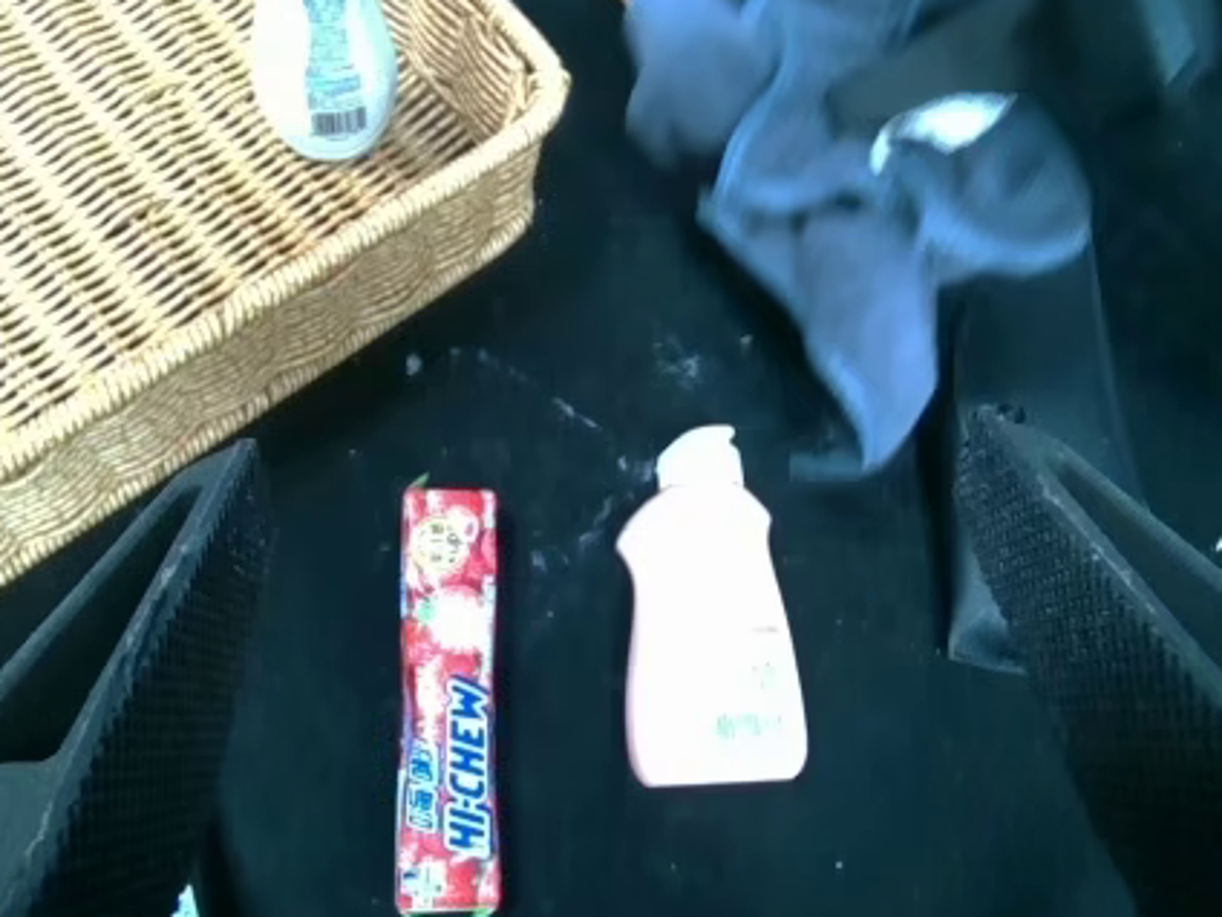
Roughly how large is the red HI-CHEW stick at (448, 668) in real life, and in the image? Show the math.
Physical size ≈ 12.5 cm
Edge pixels: (448, 491), (448, 912)
Size in the image = 912 - 491 = 421 px
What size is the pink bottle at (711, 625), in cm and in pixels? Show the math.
Physical size ≈ 11.5 cm
Edge pixels: (701, 428), (719, 782)
Size in the image = sqrt((719 - 701)^2 + (782 - 428)^2) = 354 px
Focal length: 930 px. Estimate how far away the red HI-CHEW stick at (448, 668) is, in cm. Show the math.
Depth = focal length * physical size / size in the image = 930 * 12.5 / 421 = 27.6 cm
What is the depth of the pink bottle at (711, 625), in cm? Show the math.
Depth = focal length * physical size / size in the image = 930 * 11.5 / 354 = 30.2 cm
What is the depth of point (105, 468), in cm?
27.2
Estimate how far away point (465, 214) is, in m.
0.300
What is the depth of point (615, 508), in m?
0.325
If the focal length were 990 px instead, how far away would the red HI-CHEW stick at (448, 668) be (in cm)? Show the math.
Depth = focal length * physical size / size in the image = 990 * 12.5 / 421 = 29.4 cm
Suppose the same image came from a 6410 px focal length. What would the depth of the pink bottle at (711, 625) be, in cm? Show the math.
Depth = focal length * physical size / size in the image = 6410 * 11.5 / 354 = 208.2 cm
